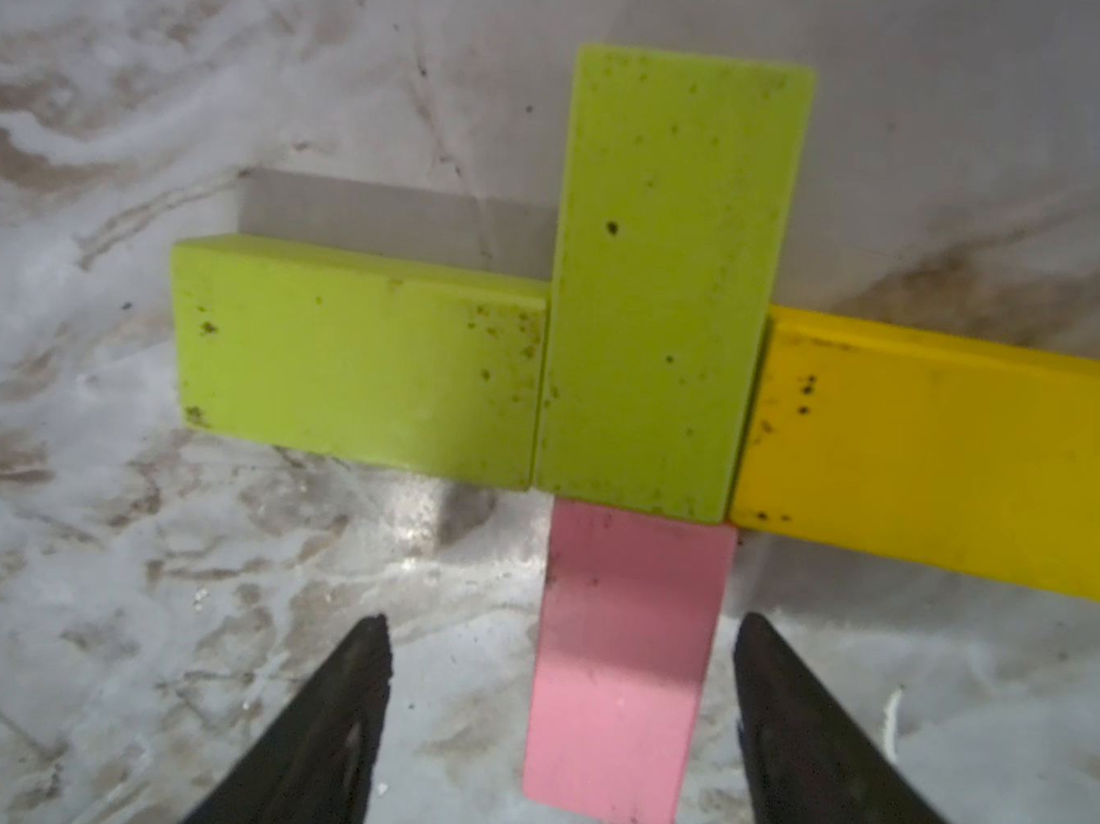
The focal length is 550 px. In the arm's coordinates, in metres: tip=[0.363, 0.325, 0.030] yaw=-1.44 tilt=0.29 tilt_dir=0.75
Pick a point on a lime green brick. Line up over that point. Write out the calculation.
Lime green brick: at (366, 358)
Where the gripper would land: (567, 646)
Offset right in the picture ≈ -0.030 m
Offset up in the picture ≈ 0.048 m
Picture right, in the arm's axes = (cos(yaw), sin(yaw)) = (cos(-1.44), sin(-1.44)) = (0.130, -0.991)
Picture up, in the arm's axes = (-sin(yaw), cos(yaw)) = (0.991, 0.130)
Move = offset right × picture right + offset up × picture up = -0.030 × (0.130, -0.991) + 0.048 × (0.991, 0.130) = (0.044, 0.036) m
New position = tip + move = (0.363, 0.325) + (0.044, 0.036) = (0.407, 0.361) m
Distance to move = √(0.044² + 0.036²) = 0.057 m
Already lined up (within 0.02 m)? 0.057 ≥ 0.02, so no
